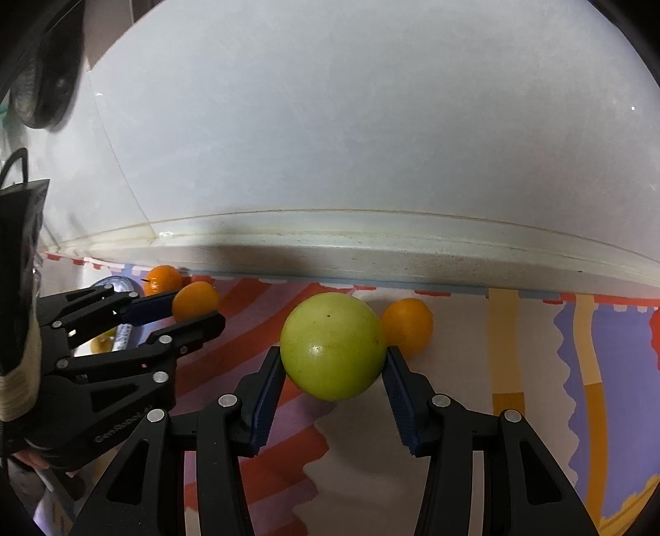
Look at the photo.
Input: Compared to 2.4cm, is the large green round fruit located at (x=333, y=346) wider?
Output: Yes.
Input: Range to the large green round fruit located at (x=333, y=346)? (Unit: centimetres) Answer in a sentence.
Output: In this image, the depth of the large green round fruit located at (x=333, y=346) is roughly 9.6cm.
